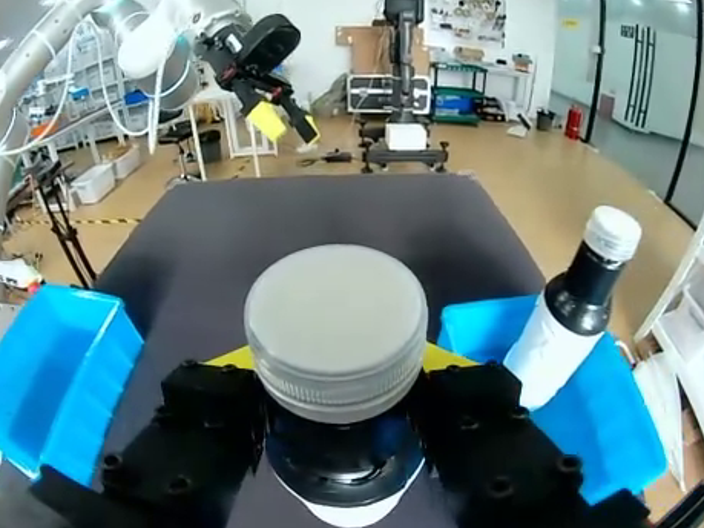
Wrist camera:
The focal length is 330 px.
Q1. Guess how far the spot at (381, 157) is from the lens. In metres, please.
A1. approximately 2.34 m

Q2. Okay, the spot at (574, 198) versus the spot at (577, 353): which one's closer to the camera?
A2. the spot at (577, 353)

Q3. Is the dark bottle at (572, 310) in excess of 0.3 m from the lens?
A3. no

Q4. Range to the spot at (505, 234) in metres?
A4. approximately 0.50 m

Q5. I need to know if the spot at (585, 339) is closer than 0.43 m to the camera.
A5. yes

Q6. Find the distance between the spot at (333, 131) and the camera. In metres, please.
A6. approximately 3.23 m

